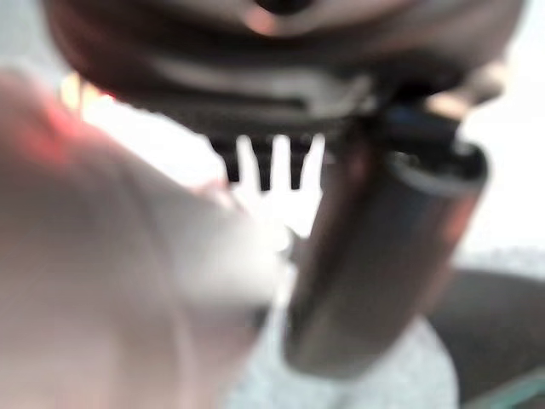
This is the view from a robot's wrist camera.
the spot at column 455, row 168 camera range - 4.9 cm.
straight-line distance the spot at column 100, row 180 to the spot at column 194, row 88 - 4.2 cm.
distance the spot at column 400, row 325 to the spot at column 389, row 329 - 0.3 cm.
sensor-to-spot at column 194, row 88 distance - 5.1 cm.
the spot at column 435, row 292 z distance from camera - 6.5 cm.
the spot at column 138, row 243 range from camera - 7.4 cm.
the spot at column 389, row 329 distance to camera - 7.2 cm.
